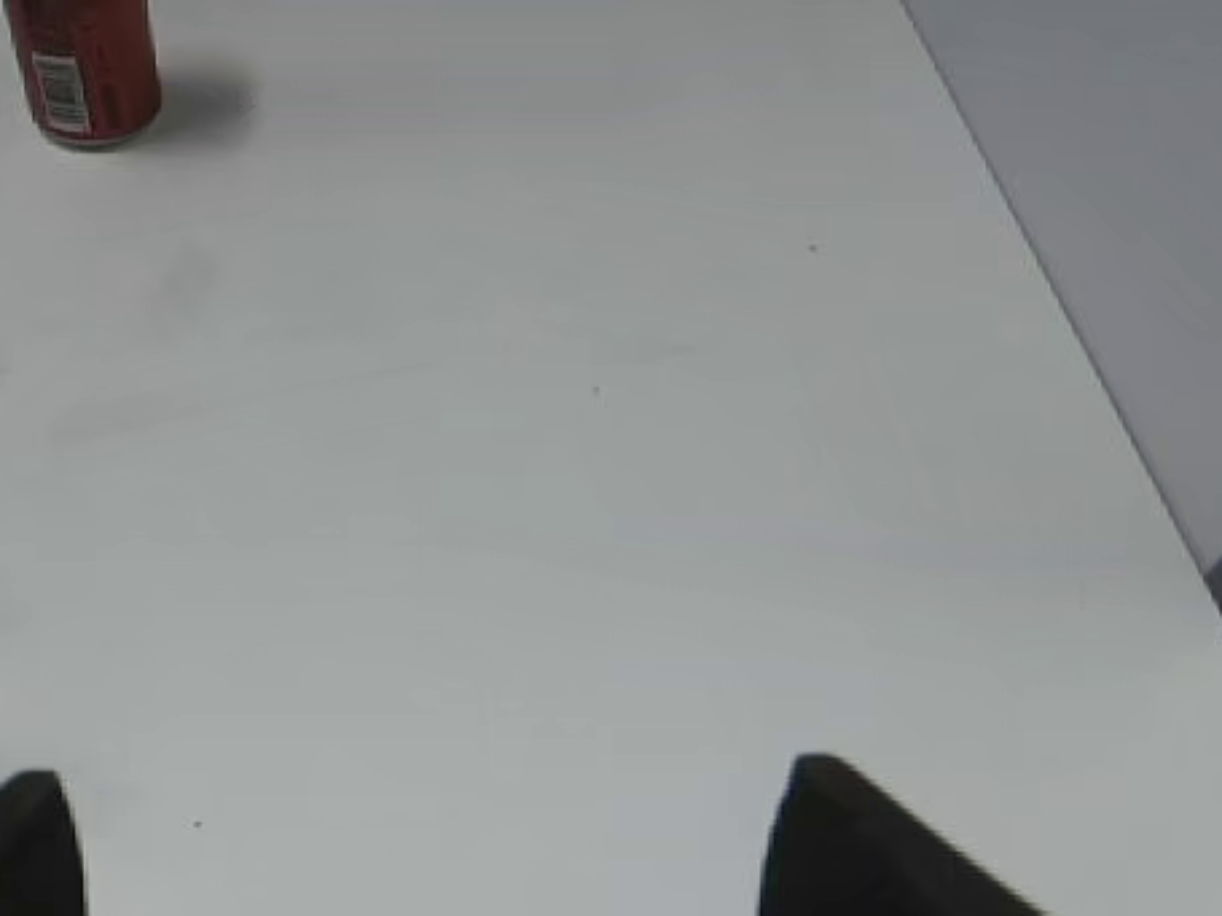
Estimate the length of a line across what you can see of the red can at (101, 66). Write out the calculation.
Actual span ≈ 5.6 cm
Edge pixels: (22, 81), (157, 57)
Apparent span = √((157 − 22)² + (81 − 57)²) = 137 px
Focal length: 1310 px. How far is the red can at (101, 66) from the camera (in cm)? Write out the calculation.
Depth = focal length × actual span / apparent span = 1310 × 5.6 / 137 = 53.5 cm
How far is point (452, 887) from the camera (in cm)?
35.4
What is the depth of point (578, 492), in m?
0.43
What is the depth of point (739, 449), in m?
0.44
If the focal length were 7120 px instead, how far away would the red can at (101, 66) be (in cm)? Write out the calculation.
Depth = focal length × actual span / apparent span = 7120 × 5.6 / 137 = 291.0 cm
